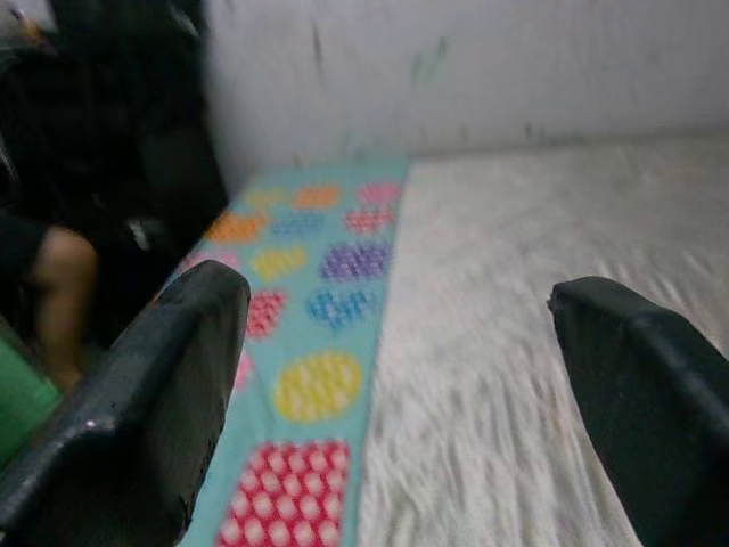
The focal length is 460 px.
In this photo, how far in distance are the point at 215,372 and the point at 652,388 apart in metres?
0.069

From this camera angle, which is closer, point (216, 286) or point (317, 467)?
point (216, 286)

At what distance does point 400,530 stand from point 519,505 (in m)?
0.131

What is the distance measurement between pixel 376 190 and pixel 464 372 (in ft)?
2.235

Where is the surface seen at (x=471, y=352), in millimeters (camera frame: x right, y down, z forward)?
(156, 126, 692)

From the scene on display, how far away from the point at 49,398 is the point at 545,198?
1.287 m

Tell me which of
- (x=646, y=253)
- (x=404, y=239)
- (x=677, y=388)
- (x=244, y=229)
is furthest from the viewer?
(x=244, y=229)

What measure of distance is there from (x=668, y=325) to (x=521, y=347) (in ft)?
2.125

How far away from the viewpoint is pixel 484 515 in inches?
19.25

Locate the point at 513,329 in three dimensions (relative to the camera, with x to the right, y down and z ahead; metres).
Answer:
(0.227, 0.095, 0.717)

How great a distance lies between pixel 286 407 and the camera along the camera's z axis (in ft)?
2.150

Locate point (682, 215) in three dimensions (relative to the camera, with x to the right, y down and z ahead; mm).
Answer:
(629, -105, 917)

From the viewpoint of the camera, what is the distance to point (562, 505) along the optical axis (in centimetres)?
48.5

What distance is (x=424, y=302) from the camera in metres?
0.810

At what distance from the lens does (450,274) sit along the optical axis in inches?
34.22

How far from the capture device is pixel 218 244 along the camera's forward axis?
1099 millimetres

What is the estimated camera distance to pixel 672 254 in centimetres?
81.7

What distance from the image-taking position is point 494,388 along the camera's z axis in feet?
2.065

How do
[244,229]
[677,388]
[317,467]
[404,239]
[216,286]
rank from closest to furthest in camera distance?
[677,388] → [216,286] → [317,467] → [404,239] → [244,229]

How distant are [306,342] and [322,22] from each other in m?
0.940

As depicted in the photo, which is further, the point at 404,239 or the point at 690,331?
the point at 404,239

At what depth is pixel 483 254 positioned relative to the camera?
906 millimetres

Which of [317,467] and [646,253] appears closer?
[317,467]
